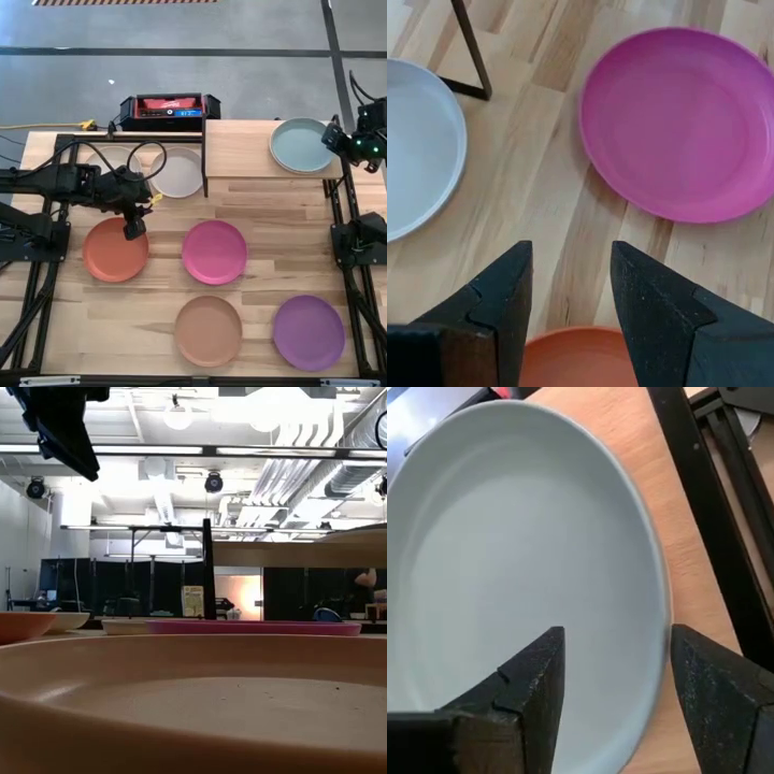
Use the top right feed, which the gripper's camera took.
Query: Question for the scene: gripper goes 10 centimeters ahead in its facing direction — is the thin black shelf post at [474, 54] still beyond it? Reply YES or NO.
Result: YES
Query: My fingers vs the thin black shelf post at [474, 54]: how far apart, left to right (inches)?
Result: 3 inches left
